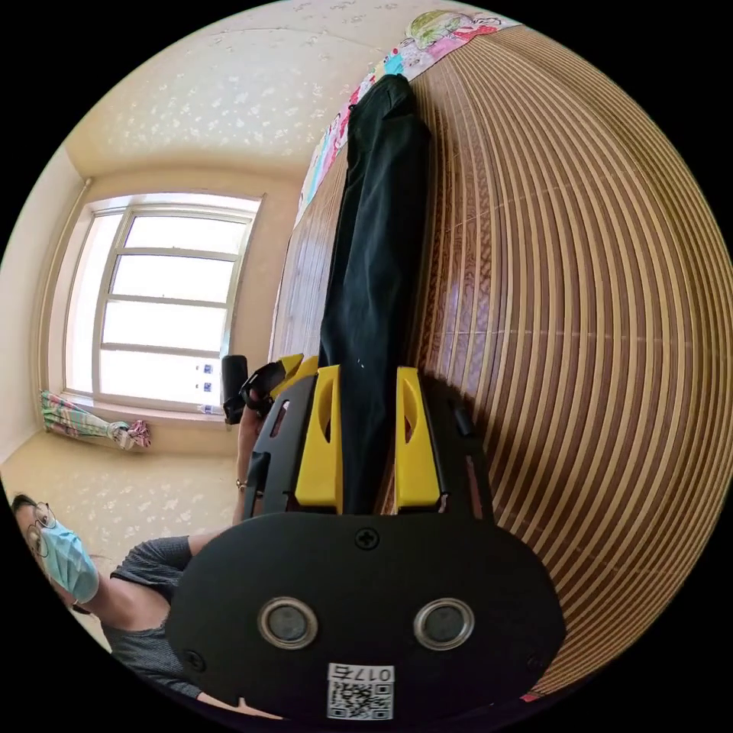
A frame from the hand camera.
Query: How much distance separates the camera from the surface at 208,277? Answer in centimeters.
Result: Its depth is about 133.4cm.
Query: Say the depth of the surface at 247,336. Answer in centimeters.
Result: Looks like 142.5cm.
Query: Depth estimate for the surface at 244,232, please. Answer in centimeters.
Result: 139.0cm.
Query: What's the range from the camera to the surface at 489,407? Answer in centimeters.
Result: Approximately 10.0cm.
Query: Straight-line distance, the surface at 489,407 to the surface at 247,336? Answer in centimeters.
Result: Roughly 165.9cm in a straight line.
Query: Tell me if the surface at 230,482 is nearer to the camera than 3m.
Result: Yes.
